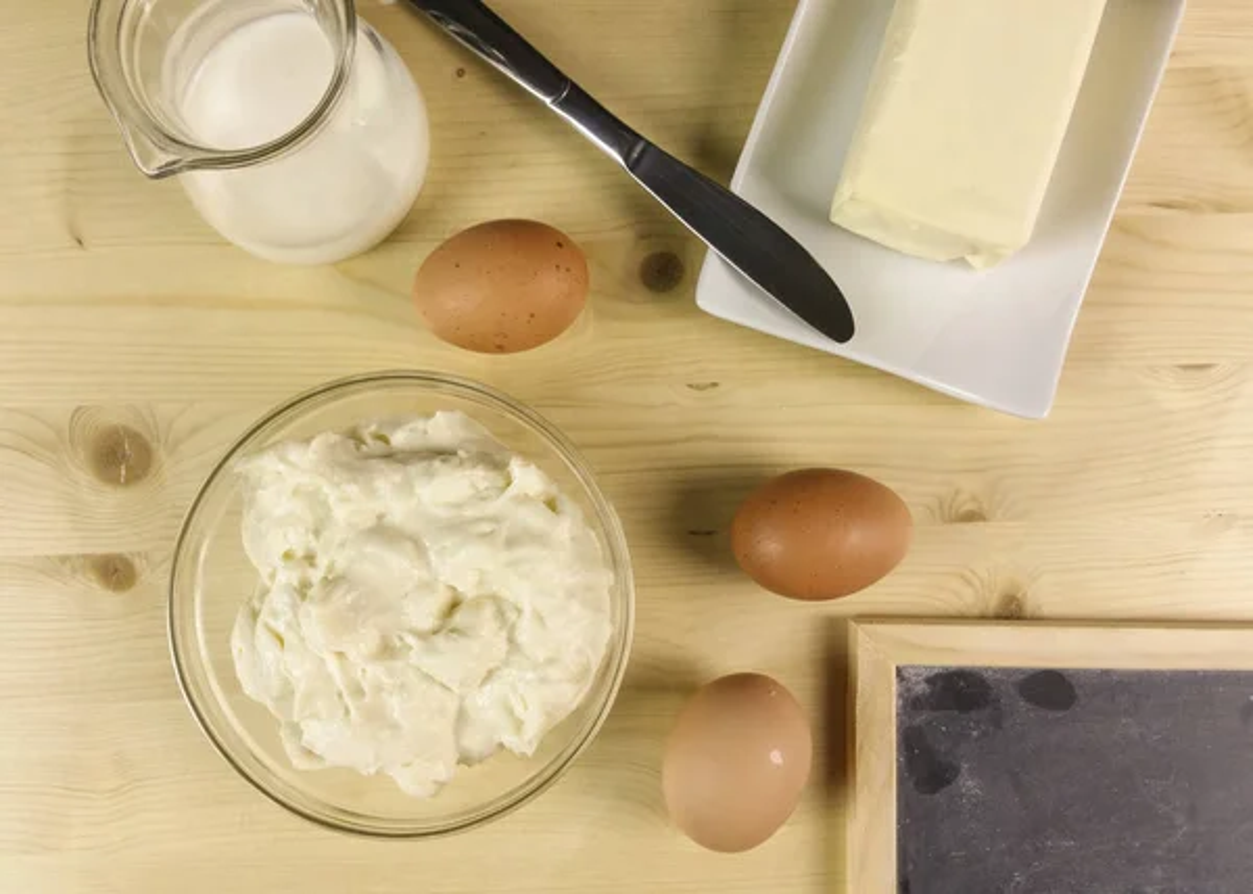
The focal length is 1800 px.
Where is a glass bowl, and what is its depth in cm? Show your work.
Location: (237, 581)
Edge pixels: (333, 828), (420, 372)
Span in the image = sqrt((420 - 333)^2 + (828 - 372)^2) = 464 px
Actual span ≈ 14.6 cm
Distance from the camera = focal length * actual span / span in the image = 1800 * 14.6 / 464 = 56.6 cm
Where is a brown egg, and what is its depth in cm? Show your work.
Location: (736, 763)
Edge pixels: (708, 847), (765, 677)
Span in the image = sqrt((765 - 708)^2 + (847 - 677)^2) = 179 px
Actual span ≈ 5.4 cm
Distance from the camera = focal length * actual span / span in the image = 1800 * 5.4 / 179 = 54.3 cm
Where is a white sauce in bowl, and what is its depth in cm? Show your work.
Location: (416, 598)
Edge pixels: (245, 510), (587, 686)
Span in the image = sqrt((587 - 245)^2 + (686 - 510)^2) = 385 px
Actual span ≈ 11.2 cm
Distance from the camera = focal length * actual span / span in the image = 1800 * 11.2 / 385 = 52.4 cm
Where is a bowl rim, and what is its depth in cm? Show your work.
Location: (604, 521)
Edge pixels: (366, 834), (466, 379)
Span in the image = sqrt((466 - 366)^2 + (834 - 379)^2) = 466 px
Actual span ≈ 14.7 cm
Distance from the camera = focal length * actual span / span in the image = 1800 * 14.7 / 466 = 56.8 cm
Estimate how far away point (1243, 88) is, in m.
0.602
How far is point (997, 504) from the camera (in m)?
0.595
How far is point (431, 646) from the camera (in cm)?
51.8
